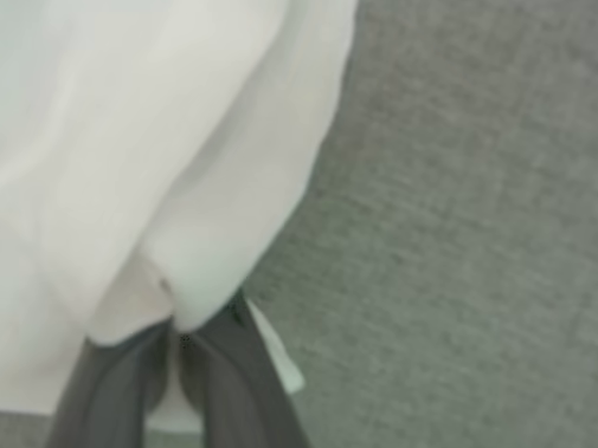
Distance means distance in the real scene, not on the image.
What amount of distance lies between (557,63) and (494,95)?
14mm

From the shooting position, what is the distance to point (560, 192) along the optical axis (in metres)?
0.123

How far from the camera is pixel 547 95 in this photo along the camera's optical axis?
122mm

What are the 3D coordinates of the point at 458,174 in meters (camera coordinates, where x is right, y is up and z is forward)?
(0.029, 0.010, 0.118)

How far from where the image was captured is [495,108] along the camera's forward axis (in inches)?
4.68

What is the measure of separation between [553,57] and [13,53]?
10.1cm

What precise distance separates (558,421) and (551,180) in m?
0.047

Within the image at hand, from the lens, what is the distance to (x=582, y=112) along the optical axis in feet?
0.407

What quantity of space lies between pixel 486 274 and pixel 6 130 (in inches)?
3.64

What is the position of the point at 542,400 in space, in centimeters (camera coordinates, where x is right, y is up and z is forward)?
(4.6, -3.4, 12.4)

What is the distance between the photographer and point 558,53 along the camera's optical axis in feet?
0.401

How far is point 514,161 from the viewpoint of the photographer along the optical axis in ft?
0.394

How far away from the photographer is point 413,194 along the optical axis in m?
0.116

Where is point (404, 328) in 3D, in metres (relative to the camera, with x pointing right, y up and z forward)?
(0.019, -0.020, 0.117)

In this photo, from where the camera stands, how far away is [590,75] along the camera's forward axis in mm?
124

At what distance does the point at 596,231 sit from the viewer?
0.411 feet
